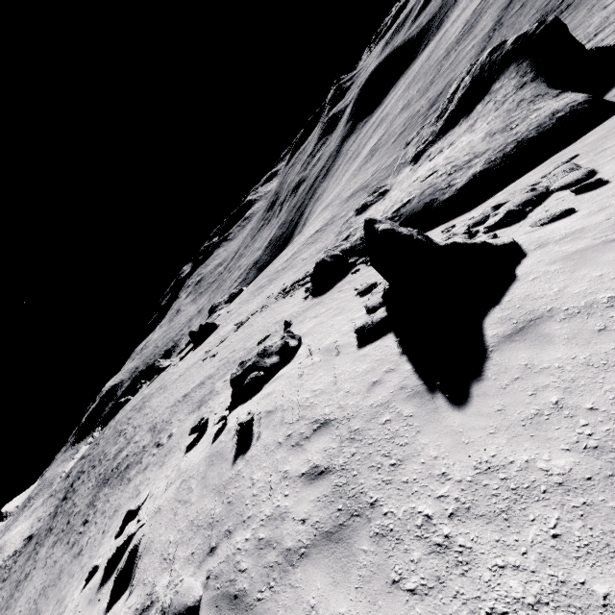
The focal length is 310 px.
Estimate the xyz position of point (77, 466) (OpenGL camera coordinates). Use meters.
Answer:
(-40.46, -27.96, -54.06)

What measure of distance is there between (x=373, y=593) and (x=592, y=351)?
162 inches

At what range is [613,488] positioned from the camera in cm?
295

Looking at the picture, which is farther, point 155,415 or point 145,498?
point 155,415

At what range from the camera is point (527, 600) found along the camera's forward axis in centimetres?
268

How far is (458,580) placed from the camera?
305 cm

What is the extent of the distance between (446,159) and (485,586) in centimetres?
2478

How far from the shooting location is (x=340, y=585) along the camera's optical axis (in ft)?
11.9

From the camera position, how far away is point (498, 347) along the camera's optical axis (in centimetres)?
521

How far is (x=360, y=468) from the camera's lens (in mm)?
4840

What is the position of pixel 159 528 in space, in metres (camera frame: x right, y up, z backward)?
(-3.61, -5.36, -7.48)

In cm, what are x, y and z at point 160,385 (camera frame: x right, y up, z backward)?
(-1872, -1000, -3928)

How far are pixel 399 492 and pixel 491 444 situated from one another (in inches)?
53.6

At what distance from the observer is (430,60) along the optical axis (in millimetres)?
76250

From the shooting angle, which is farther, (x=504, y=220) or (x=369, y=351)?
(x=504, y=220)

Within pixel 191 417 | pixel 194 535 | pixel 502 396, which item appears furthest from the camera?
pixel 191 417

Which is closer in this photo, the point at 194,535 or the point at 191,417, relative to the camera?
the point at 194,535

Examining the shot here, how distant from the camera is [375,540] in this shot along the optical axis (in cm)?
383

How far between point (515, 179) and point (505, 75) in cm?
1586

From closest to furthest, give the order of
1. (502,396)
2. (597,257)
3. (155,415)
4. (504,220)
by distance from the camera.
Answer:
(502,396) < (597,257) < (504,220) < (155,415)

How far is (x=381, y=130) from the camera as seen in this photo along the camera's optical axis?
7744 cm

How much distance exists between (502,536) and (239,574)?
145 inches

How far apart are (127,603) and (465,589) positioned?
6.63m
